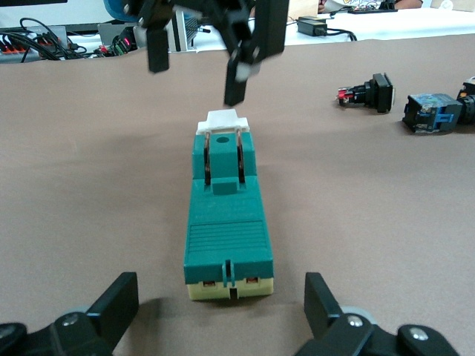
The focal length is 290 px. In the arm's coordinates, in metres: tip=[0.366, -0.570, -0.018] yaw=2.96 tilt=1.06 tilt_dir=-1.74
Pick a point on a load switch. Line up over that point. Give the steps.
Load switch: pixel (226, 223)
Going straight down, the gripper lands at: (221, 289)
Offset right in the picture: about 0.006 m
Offset up in the picture: about 0.014 m
Picture right, in the arm's axes = (cos(yaw), sin(yaw)) = (cos(2.96), sin(2.96)) = (-0.984, 0.181)
Picture up, in the arm's axes = (-sin(yaw), cos(yaw)) = (-0.181, -0.984)
Move = offset right * picture right + offset up * picture up = 0.006 * (-0.984, 0.181) + 0.014 * (-0.181, -0.984) = (-0.008, -0.013) m
Goal = tip + move = (0.366, -0.570) + (-0.008, -0.013) = (0.358, -0.583) m
Distance to move = sqrt((-0.008)^2 + (-0.013)^2) = 0.015 m
Lined up already (within 0.02 m)? 0.015 < 0.02, so yes
